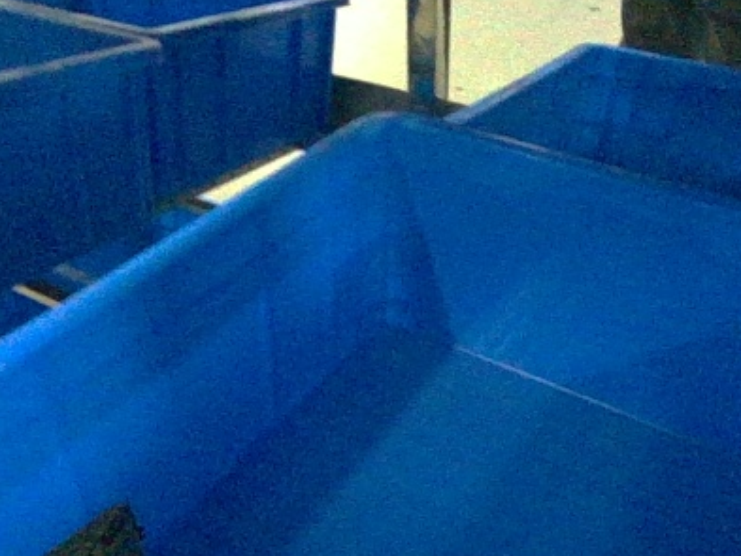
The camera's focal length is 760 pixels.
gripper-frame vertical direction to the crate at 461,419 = down
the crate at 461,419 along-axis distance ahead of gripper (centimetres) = 33.0
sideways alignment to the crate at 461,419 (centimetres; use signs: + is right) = +3.7
